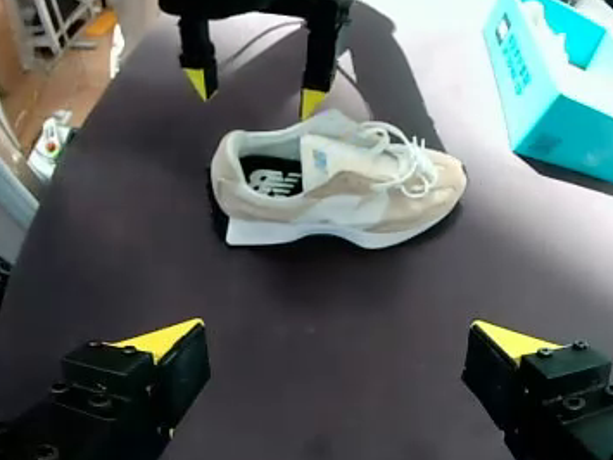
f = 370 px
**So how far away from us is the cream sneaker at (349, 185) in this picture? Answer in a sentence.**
The camera is separated from the cream sneaker at (349, 185) by 31.8 centimeters.

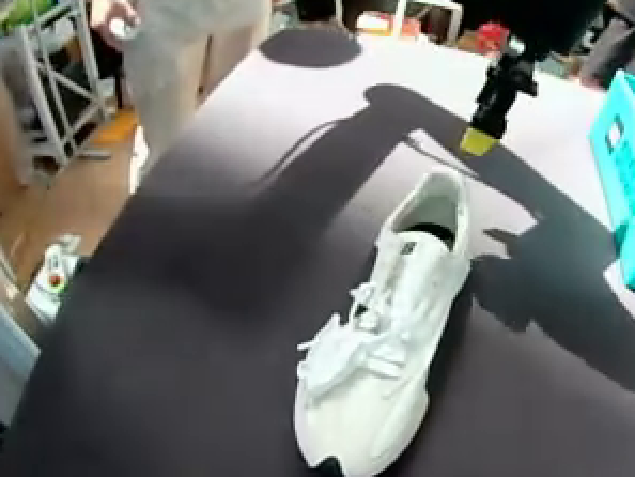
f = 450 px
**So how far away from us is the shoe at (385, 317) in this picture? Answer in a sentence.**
The camera is separated from the shoe at (385, 317) by 33.5 centimeters.

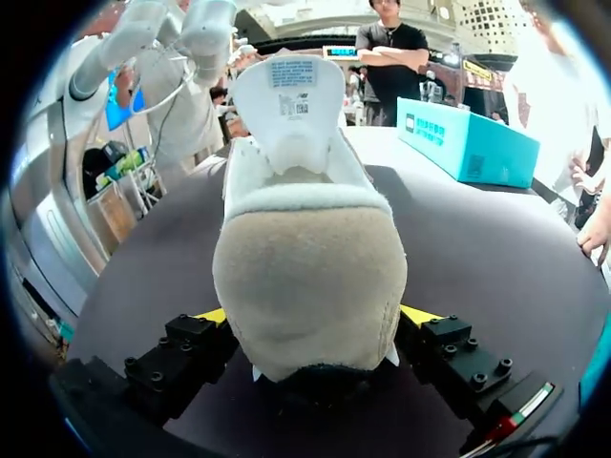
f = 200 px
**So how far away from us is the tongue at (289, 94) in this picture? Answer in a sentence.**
The camera is separated from the tongue at (289, 94) by 12.3 centimeters.

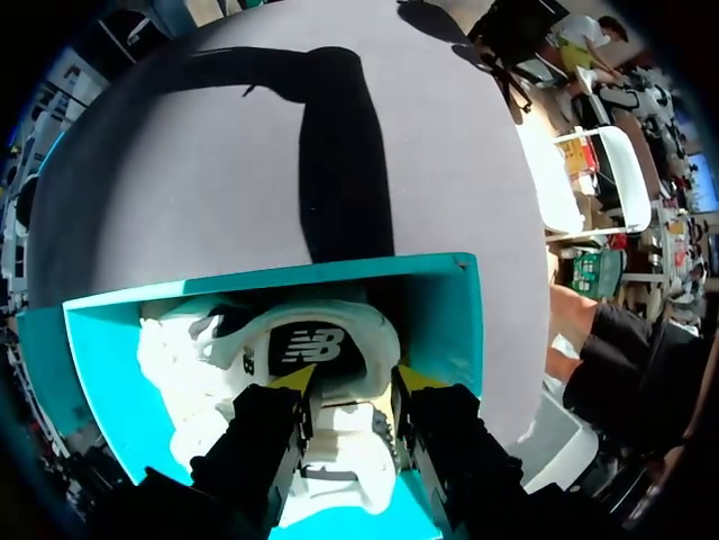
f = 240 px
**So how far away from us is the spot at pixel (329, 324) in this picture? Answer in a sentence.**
The camera is separated from the spot at pixel (329, 324) by 19.9 centimeters.

